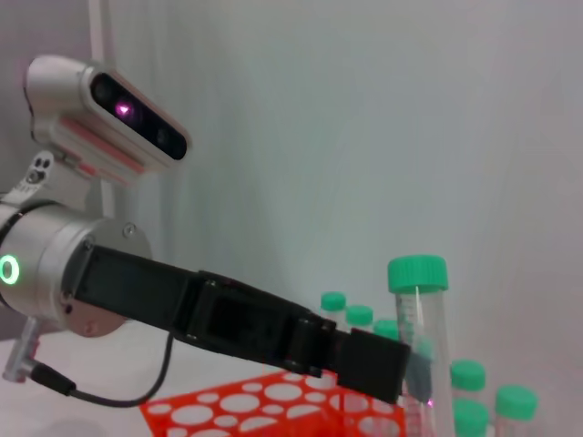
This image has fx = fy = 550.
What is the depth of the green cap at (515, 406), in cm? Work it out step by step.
Actual size ≈ 1.9 cm
Endpoints: (513, 418), (519, 386)
Size in the image = √((519 − 513)² + (418 − 386)²) = 33 px
Depth = focal length × actual size / size in the image = 550 × 1.9 / 33 = 31.7 cm
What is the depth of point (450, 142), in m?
0.53
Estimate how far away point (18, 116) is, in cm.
123.8
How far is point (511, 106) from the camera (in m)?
0.47
